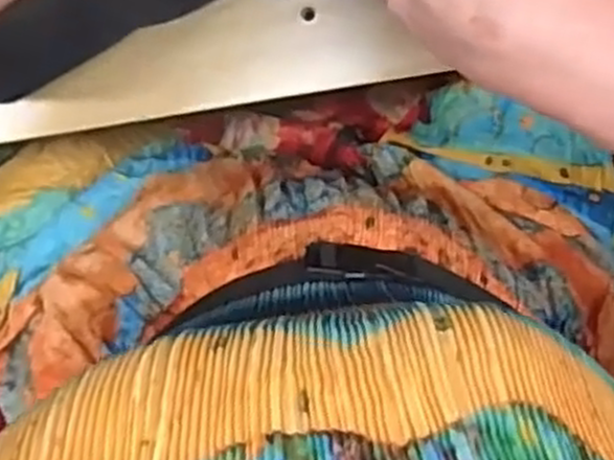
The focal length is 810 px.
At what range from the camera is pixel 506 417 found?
0.232m

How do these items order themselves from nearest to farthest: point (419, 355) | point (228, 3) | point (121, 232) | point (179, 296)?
point (419, 355), point (228, 3), point (179, 296), point (121, 232)

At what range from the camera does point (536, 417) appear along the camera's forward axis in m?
0.232

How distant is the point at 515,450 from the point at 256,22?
10.05 inches

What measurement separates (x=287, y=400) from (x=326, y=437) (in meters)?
0.017

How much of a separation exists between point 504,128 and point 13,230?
1.110ft

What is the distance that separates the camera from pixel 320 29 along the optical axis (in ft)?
1.320

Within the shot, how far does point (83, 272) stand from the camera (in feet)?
1.643

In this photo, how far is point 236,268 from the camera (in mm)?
435

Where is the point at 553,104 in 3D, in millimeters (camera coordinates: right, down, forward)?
(79, -40, 245)

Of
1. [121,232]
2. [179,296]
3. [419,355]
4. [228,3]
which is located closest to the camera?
[419,355]

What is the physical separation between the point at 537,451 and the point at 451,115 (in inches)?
15.20

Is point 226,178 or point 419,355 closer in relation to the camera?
point 419,355

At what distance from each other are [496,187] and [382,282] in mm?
177

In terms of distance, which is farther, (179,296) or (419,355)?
(179,296)

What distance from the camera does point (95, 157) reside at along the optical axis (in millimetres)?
622

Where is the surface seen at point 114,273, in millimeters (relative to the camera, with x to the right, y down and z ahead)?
(-100, 20, 477)

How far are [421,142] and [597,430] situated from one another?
0.374 m

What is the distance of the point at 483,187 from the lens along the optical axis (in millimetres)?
533

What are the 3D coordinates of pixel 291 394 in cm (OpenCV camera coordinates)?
(-0.2, 4.6, 24.6)

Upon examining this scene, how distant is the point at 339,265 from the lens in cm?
40.2

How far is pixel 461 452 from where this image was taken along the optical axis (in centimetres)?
22.5
